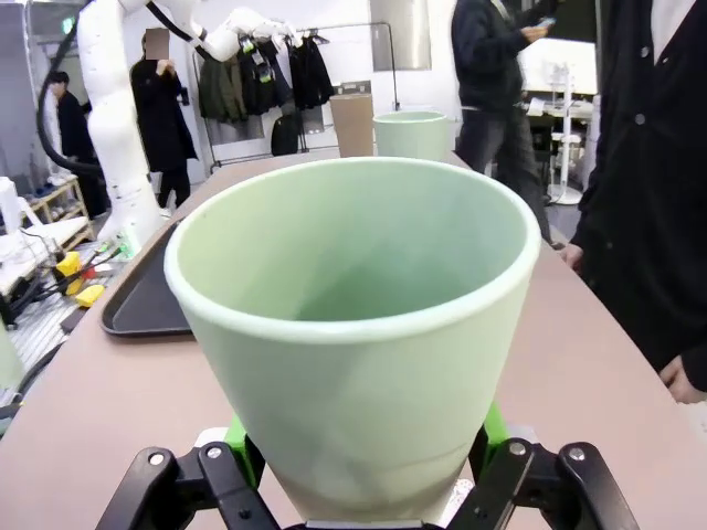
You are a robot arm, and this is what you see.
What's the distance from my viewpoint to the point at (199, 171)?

412.2 cm

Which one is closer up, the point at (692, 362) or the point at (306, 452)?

the point at (306, 452)

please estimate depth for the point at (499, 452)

9.2 cm

